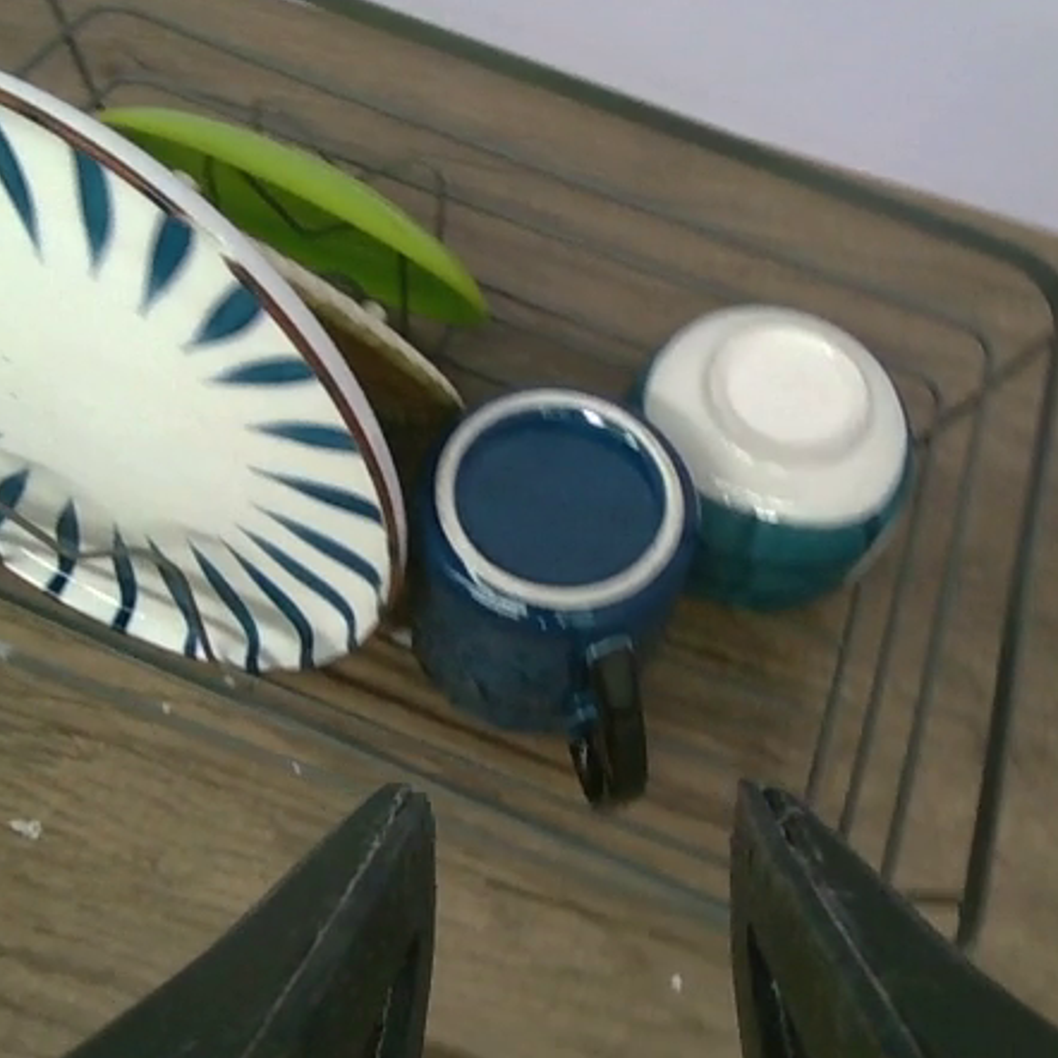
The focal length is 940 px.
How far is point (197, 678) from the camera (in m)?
0.331
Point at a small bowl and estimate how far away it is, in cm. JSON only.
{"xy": [779, 444], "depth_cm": 31.3}
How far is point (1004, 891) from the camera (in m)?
0.332
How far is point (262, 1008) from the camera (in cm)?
5.5
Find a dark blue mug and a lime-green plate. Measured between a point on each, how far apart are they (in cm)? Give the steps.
Dark blue mug: pixel (539, 542), depth ≈ 25.8 cm
Lime-green plate: pixel (290, 199), depth ≈ 30.7 cm
Gap across the image ≈ 13.9 cm
Depth gap = 30.7 - 25.8 = 4.9 cm
Distance = √(gap across the image² + depth gap²) = √(13.9² + 4.9²) = 14.7 cm
